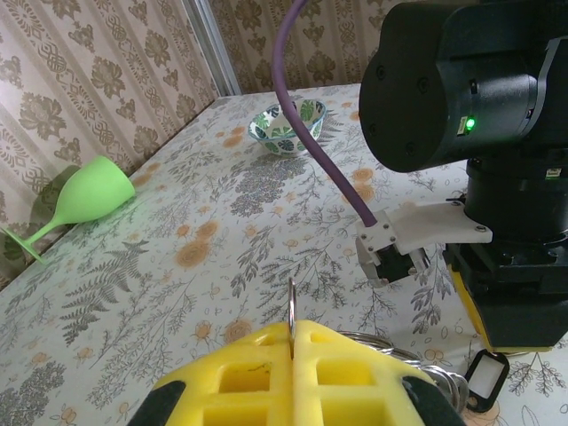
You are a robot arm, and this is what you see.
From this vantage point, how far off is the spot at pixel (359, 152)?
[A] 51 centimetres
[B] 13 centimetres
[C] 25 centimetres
[A] 51 centimetres
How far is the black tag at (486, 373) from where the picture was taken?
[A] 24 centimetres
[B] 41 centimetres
[A] 24 centimetres
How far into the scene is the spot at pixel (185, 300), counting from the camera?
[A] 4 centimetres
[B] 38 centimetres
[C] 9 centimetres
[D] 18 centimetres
[B] 38 centimetres
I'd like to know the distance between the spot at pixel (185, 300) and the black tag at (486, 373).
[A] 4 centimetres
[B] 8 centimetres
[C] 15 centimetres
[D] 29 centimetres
[D] 29 centimetres
